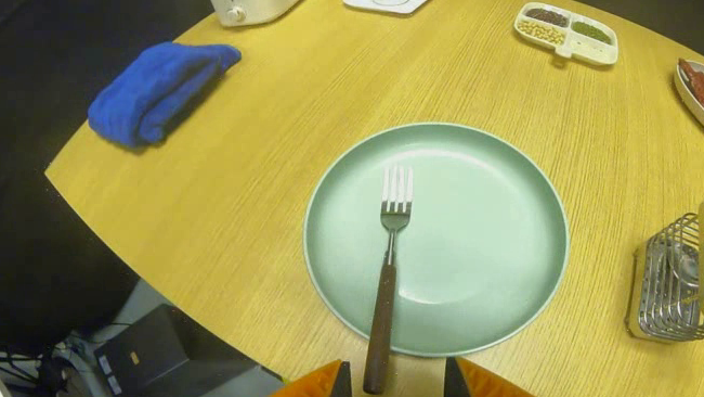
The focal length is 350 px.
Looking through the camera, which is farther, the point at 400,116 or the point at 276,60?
the point at 276,60

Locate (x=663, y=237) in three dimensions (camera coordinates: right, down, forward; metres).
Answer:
(0.243, 0.029, 0.198)

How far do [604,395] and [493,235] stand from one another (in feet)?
0.599

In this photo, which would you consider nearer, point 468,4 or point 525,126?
point 525,126

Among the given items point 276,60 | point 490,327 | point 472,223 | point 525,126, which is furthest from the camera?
point 276,60

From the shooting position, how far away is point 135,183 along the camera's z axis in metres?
0.374

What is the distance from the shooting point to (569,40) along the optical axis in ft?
1.257

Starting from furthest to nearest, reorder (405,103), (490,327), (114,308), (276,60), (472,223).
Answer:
(114,308) → (276,60) → (405,103) → (472,223) → (490,327)

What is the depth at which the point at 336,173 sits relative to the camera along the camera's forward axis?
29.4 centimetres

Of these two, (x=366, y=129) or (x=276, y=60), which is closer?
(x=366, y=129)

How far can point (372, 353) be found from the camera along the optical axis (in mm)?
195

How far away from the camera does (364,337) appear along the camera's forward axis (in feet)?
0.729

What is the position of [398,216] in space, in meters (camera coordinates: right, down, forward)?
(0.037, 0.016, 0.285)

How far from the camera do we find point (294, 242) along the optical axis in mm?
298

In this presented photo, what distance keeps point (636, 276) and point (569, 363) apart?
0.338 feet

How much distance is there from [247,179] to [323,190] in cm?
10.0

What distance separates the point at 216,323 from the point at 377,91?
31.8 cm

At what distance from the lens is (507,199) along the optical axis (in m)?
0.280

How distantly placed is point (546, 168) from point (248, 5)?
1.685ft

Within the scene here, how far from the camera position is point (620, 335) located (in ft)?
0.669

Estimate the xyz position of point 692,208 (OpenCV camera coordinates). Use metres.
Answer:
(0.347, 0.001, 0.238)

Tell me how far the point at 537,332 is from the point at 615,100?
0.334m

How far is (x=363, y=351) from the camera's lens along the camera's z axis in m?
0.239
